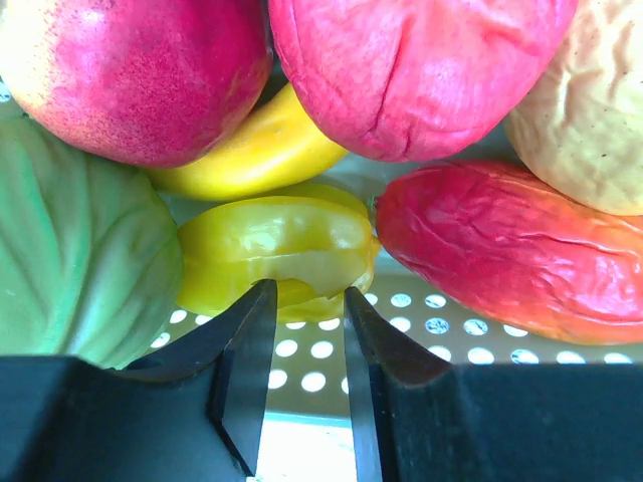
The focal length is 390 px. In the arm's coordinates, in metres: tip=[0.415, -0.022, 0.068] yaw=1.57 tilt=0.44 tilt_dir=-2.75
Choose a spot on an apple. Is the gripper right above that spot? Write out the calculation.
Apple: pixel (400, 79)
Spot straight below the gripper: (307, 295)
Gap right in the picture ≈ 0.029 m
Gap up in the picture ≈ 0.078 m
Picture right, in the arm's axes = (cos(yaw), sin(yaw)) = (cos(1.57), sin(1.57)) = (0.001, 1.000)
Picture up, in the arm's axes = (-sin(yaw), cos(yaw)) = (-1.000, 0.001)
Move = gap right × picture right + gap up × picture up = 0.029 × (0.001, 1.000) + 0.078 × (-1.000, 0.001) = (-0.078, 0.029) m
New position = tip + move = (0.415, -0.022) + (-0.078, 0.029) = (0.337, 0.007) m
Distance to move = √((-0.078)² + 0.029²) = 0.083 m
Lined up (within 0.02 m)? 0.083 ≥ 0.02, so no
